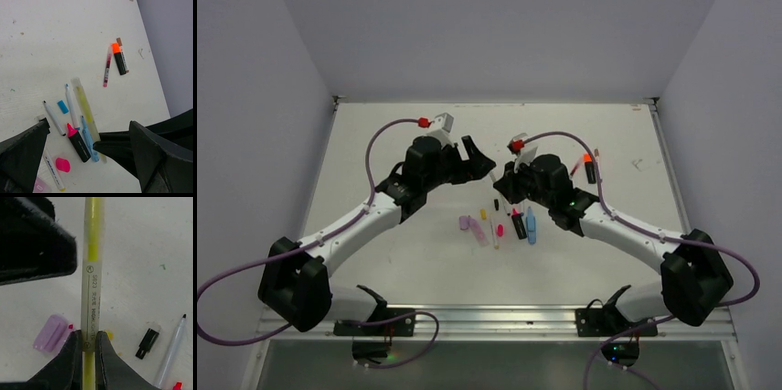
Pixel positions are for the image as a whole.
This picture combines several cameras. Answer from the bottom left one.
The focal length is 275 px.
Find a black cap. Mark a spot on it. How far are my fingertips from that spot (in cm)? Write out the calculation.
Where the fingertips would meet: at (88, 326), depth ≈ 14.9 cm
Black cap: at (146, 342), depth ≈ 28.8 cm
Ahead = object depth - fingertip depth = 28.8 - 14.9 = 13.9 cm
Right of the fingertips ≈ 5.9 cm
Down from the fingertips ≈ 3.4 cm
Straight-line distance = √(ahead² + right² + down²) = √(13.9² + 5.9² + 3.4²) = 15.5 cm
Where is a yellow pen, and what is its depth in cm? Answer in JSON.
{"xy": [90, 247], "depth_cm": 13.5}
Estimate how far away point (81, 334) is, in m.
0.14
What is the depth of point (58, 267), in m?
0.09
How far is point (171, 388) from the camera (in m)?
0.28
